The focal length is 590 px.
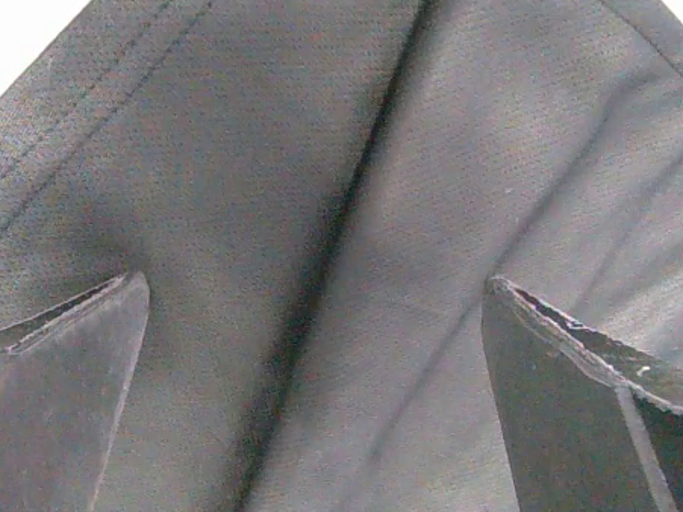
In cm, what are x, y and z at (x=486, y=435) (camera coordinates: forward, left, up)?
(21.6, -5.2, -6.4)

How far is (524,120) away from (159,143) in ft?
0.312

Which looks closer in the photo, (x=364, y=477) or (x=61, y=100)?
(x=61, y=100)

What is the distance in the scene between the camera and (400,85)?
0.146m

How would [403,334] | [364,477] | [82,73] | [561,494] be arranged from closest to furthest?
1. [561,494]
2. [82,73]
3. [403,334]
4. [364,477]

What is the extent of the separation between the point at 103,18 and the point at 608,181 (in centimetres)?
14.7

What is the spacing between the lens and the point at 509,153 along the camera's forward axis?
161mm

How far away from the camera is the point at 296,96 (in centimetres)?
13.7

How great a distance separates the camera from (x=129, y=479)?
0.174 metres

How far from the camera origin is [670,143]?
0.181 metres

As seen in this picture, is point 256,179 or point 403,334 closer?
point 256,179

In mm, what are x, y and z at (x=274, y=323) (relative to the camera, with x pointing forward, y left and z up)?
(167, 19, -19)

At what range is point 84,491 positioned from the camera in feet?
0.389

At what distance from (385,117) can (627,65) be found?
7.2cm

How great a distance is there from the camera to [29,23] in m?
0.119

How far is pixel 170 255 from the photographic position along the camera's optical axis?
0.144 m

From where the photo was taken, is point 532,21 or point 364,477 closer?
point 532,21

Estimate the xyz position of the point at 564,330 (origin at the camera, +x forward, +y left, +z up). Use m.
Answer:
(0.106, -0.039, -0.013)

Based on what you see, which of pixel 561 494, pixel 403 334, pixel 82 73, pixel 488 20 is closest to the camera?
pixel 561 494

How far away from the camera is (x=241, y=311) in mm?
160

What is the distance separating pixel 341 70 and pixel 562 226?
0.089 meters

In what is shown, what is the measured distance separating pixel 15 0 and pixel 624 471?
136mm

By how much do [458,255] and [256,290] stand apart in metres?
0.058
